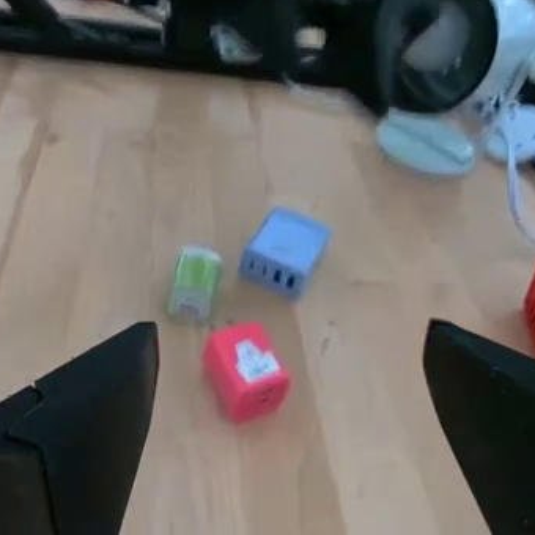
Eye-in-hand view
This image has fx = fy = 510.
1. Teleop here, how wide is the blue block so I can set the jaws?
4.3 centimeters.
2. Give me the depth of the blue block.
32.8 centimeters.
